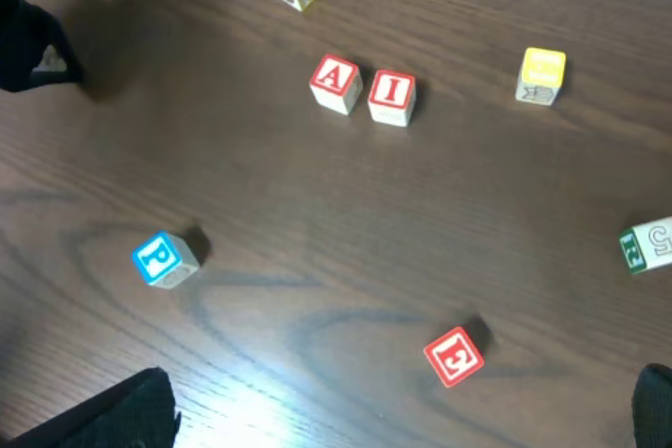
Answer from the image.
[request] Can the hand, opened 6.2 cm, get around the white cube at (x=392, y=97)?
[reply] yes
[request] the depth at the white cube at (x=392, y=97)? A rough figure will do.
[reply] The camera sees the white cube at (x=392, y=97) at a depth of 36 cm.
